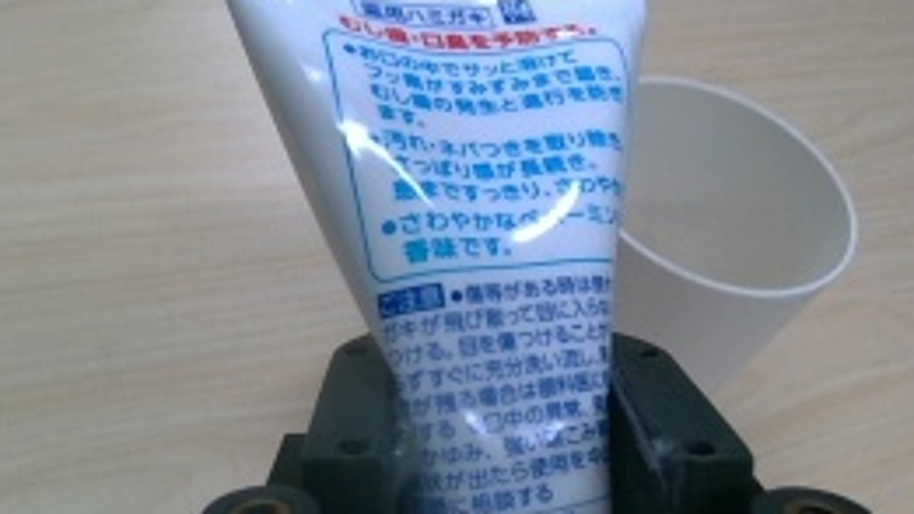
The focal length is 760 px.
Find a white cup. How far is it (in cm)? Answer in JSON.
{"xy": [740, 215], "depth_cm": 22.6}
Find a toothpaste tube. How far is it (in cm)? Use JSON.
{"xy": [442, 40], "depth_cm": 9.3}
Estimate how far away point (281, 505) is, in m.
0.072
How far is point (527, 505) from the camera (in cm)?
8.6
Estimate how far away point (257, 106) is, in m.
0.317
